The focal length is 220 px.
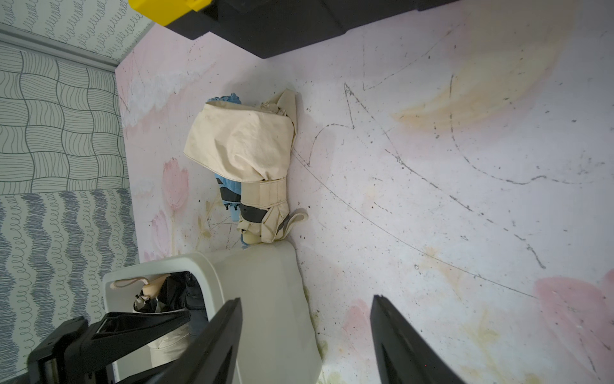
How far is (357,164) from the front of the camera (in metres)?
0.246

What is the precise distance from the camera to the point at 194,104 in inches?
16.27

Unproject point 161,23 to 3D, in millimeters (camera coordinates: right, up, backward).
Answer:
(-134, 144, -201)

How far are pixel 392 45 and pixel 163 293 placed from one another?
43.4 centimetres

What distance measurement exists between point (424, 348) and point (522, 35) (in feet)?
0.756

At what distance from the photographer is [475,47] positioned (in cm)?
18.3

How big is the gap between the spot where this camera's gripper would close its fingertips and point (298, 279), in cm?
20.4

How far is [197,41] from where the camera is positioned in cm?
39.3

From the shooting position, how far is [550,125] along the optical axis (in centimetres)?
16.2

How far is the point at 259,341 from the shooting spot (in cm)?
20.0

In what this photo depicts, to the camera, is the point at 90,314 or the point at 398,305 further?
the point at 90,314

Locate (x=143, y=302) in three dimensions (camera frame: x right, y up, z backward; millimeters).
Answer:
(-239, -160, -320)

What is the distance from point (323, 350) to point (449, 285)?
0.183 metres

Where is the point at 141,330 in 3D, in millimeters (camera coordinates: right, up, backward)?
(-153, -125, -202)

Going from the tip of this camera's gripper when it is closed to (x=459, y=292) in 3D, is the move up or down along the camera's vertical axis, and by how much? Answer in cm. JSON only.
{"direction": "down", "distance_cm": 4.1}

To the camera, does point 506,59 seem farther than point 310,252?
No

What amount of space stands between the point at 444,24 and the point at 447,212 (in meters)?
0.159

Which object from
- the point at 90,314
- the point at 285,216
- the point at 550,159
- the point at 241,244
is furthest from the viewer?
the point at 90,314

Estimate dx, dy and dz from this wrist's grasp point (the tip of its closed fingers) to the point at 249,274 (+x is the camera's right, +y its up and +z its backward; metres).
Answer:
(-0.054, -0.029, -0.115)

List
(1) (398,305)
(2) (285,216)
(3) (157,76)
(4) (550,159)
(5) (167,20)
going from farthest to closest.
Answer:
(3) (157,76)
(2) (285,216)
(1) (398,305)
(5) (167,20)
(4) (550,159)

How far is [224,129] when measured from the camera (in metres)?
0.216

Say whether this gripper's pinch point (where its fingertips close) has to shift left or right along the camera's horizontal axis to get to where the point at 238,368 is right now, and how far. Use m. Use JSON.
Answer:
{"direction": "left", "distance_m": 0.054}

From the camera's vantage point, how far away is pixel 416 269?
8.66 inches

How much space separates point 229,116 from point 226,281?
0.472 feet

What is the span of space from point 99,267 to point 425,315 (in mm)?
769

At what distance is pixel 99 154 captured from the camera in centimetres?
60.1

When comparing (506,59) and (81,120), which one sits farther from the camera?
(81,120)
